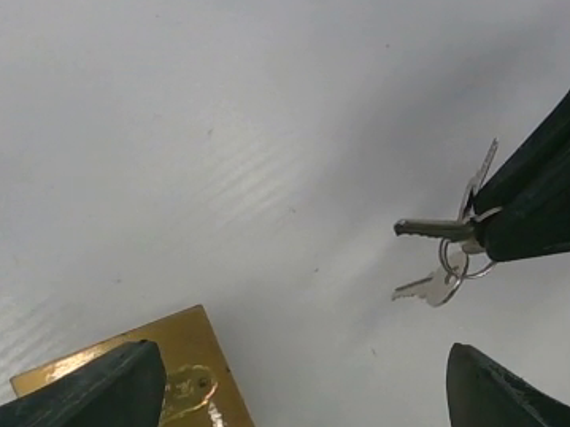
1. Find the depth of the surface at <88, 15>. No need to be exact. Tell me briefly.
10 inches, roughly.
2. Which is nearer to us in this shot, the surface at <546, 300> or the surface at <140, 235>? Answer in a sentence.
The closer one is the surface at <140, 235>.
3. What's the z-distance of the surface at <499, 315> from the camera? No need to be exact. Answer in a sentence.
It's about 11 inches away.
